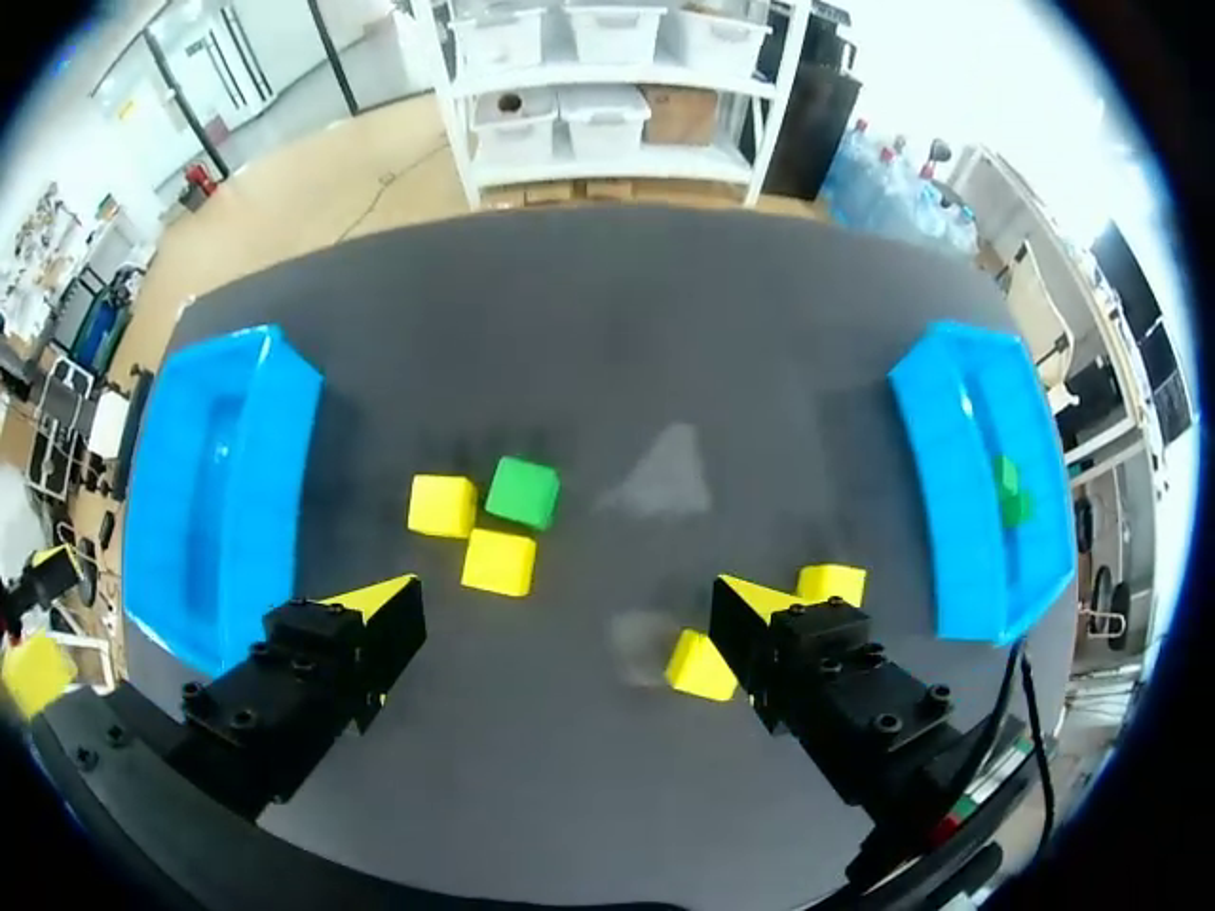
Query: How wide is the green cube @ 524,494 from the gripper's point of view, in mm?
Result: About 35 mm
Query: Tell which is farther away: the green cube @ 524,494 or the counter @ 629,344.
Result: The counter
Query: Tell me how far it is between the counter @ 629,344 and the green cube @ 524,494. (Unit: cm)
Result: About 12.4 cm
